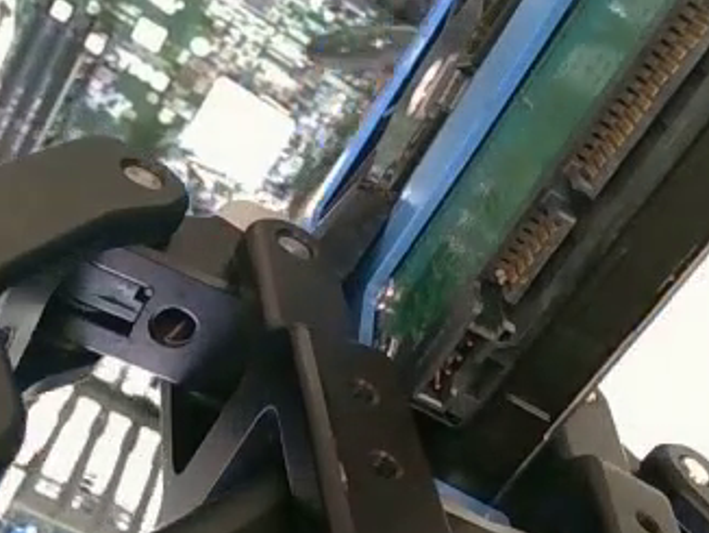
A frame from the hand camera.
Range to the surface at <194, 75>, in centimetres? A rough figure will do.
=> 45cm from the camera.
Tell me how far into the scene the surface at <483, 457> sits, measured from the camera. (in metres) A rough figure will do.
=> Depth: 0.11m.
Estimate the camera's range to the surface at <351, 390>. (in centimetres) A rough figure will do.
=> Depth: 9cm.
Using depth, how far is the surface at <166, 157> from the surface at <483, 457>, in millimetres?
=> roughly 389mm
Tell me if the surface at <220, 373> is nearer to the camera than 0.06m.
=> No
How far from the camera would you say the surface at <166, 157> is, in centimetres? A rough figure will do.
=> Close to 47cm.
